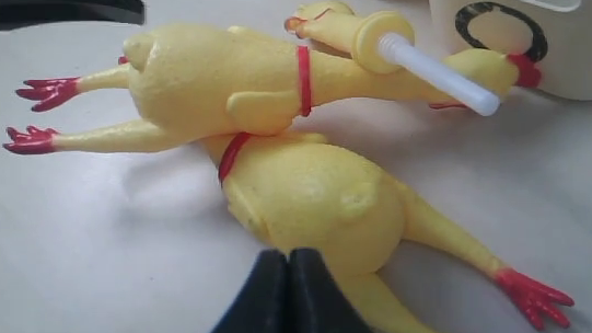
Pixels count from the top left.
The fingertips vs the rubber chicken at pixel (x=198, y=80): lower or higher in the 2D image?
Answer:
In the 2D image, the fingertips appear lower than the rubber chicken at pixel (x=198, y=80).
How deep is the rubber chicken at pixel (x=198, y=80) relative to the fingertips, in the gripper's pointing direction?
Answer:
Moving straight along its axis, the tool tip reaches the level of the rubber chicken at pixel (x=198, y=80) after 9.0 in.
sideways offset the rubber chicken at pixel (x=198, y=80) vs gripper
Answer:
Measured sideways from the fingers, the position of the rubber chicken at pixel (x=198, y=80) is 2.1 in to the left.
